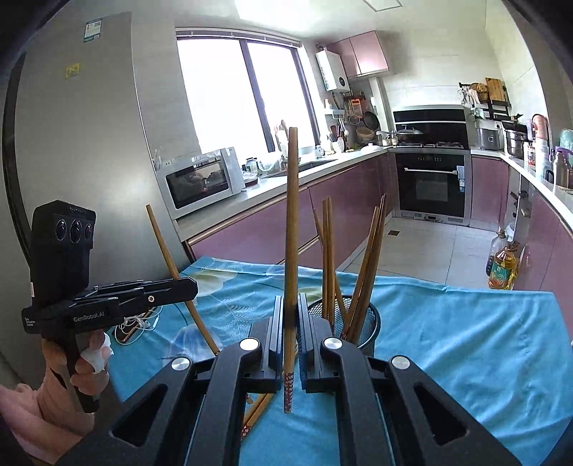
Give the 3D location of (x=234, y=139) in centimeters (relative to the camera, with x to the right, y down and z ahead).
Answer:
(-41.7, -85.0, 154.0)

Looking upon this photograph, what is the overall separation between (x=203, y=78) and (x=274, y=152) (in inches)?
33.57

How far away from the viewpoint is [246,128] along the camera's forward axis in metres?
1.597

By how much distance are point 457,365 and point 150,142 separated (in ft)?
4.947

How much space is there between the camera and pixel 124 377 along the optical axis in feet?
0.893

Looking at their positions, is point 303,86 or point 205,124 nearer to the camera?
point 205,124

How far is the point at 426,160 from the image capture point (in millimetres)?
1702

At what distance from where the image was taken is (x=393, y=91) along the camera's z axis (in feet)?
6.244

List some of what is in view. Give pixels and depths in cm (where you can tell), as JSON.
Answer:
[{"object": "phone", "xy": [136, 328], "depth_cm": 39.5}, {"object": "oil bottle", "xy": [501, 269]}, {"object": "grey fridge", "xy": [89, 143]}, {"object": "upright chopstick", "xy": [292, 214], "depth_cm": 11.2}, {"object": "mesh holder", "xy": [374, 326]}, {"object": "cloth-covered table", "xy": [465, 340], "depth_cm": 20.8}]

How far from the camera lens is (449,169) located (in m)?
1.564

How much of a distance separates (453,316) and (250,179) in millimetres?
1253

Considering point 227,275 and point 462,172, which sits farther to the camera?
point 462,172

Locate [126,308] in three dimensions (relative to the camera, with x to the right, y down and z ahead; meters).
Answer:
(-0.111, 0.042, 0.118)

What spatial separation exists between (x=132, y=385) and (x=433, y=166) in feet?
7.947

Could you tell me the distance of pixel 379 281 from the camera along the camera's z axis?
370 millimetres

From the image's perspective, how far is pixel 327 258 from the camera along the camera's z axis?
0.790 ft

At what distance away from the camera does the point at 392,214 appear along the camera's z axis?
2.248 m

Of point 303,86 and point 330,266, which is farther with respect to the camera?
point 303,86
